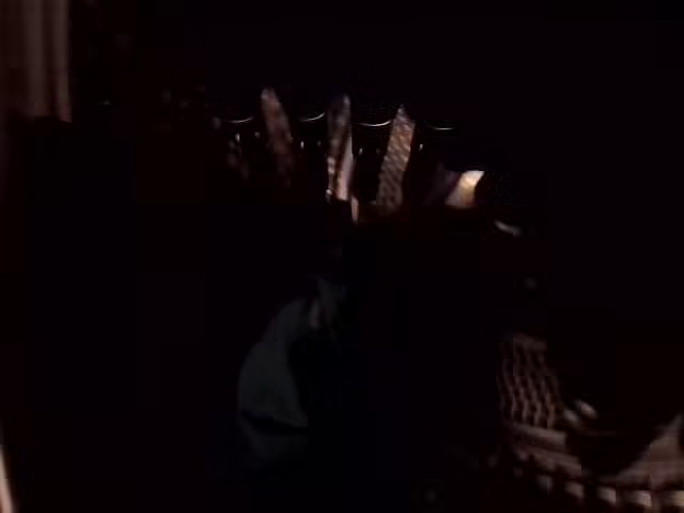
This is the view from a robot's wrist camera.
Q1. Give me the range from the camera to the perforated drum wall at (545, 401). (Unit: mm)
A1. Approximately 62 mm.

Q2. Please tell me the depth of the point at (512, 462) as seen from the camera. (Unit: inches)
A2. 2.4 in from the camera.

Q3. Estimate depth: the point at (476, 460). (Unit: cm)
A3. That's 6.1 cm.

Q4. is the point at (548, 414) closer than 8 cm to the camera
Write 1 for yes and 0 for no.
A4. 1

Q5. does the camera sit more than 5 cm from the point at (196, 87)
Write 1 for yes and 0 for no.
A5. 1

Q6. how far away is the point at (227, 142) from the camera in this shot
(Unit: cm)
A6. Depth: 7.1 cm.

